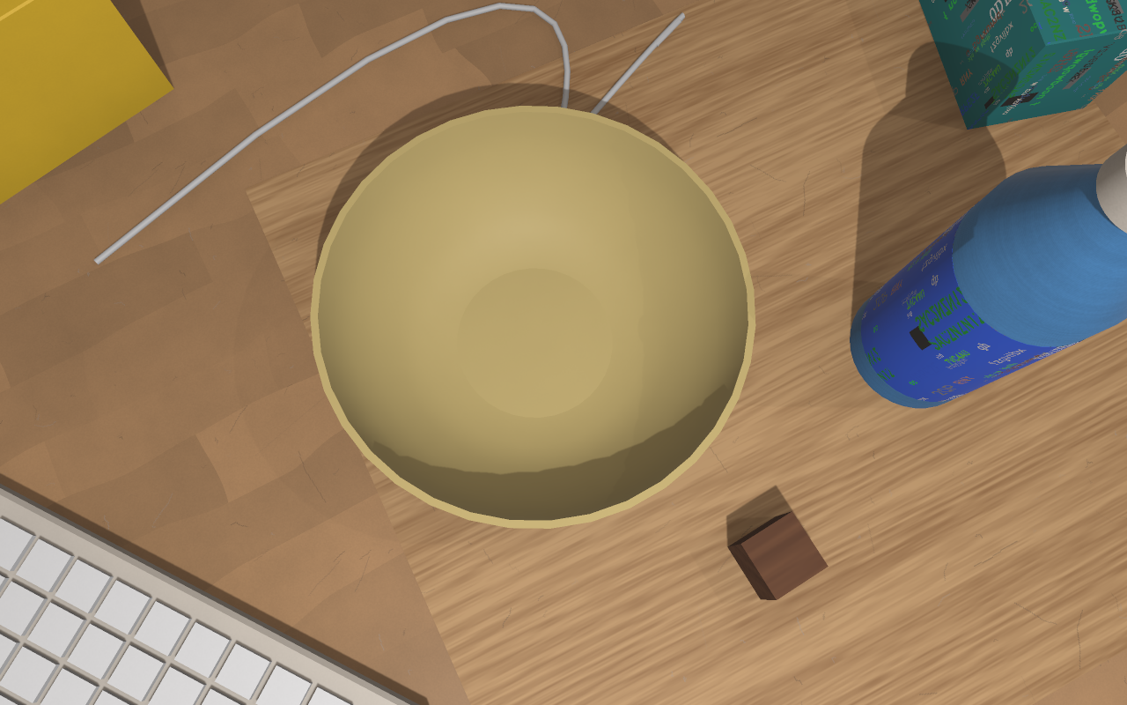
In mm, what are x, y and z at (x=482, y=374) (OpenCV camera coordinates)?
(-37, 10, 396)

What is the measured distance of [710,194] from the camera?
36.2 centimetres

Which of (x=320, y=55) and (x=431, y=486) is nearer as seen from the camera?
(x=431, y=486)

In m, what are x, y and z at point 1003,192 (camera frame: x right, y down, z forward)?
(0.149, -0.054, 0.291)

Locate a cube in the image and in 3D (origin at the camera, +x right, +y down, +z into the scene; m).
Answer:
(777, 557), at (0.089, 0.085, 0.356)

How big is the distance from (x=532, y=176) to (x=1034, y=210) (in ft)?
0.69

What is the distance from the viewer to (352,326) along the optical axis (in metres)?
0.37

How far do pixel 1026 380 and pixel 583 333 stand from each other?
0.21 metres

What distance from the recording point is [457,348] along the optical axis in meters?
0.40

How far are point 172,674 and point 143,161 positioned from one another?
0.24 m

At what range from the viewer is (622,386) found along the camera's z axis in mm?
394

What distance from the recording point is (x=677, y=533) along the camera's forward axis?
15.09 inches

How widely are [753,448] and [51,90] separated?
1.162 ft

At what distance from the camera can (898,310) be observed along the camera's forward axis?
354 mm

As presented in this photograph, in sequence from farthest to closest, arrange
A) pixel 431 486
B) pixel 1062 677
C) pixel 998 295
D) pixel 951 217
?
pixel 951 217 → pixel 1062 677 → pixel 431 486 → pixel 998 295

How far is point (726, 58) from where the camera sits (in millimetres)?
449

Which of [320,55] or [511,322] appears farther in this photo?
[320,55]

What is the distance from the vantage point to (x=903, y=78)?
1.474 ft
